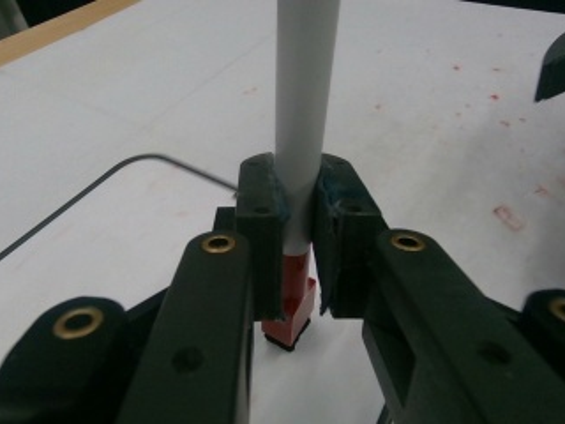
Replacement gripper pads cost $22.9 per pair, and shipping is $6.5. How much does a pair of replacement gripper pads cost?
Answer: A pair of replacement gripper pads costs $22.9.
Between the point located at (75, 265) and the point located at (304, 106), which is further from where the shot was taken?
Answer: point located at (75, 265)
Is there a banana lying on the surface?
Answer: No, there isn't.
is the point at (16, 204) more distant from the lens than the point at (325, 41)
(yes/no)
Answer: yes
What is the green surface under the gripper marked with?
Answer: The surface is white, with red marks.
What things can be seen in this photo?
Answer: A dark gripper, a white rod-like object with a red lower part, a thin dark bent wire or rod, and a white surface with red marks.
